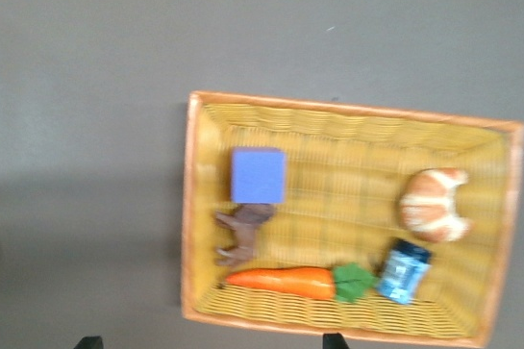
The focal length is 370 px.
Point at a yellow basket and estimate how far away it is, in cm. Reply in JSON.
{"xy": [354, 155], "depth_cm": 49.4}
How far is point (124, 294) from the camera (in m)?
0.532
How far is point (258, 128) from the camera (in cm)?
48.6
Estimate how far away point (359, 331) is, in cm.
47.7
